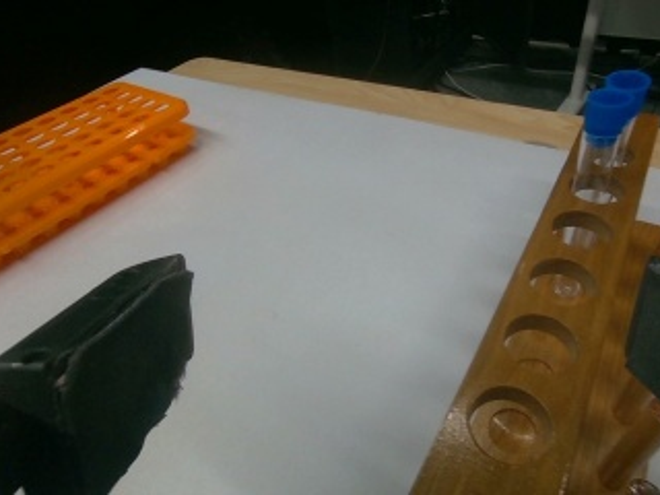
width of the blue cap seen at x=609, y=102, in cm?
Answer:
Around 1.5 centimeters.
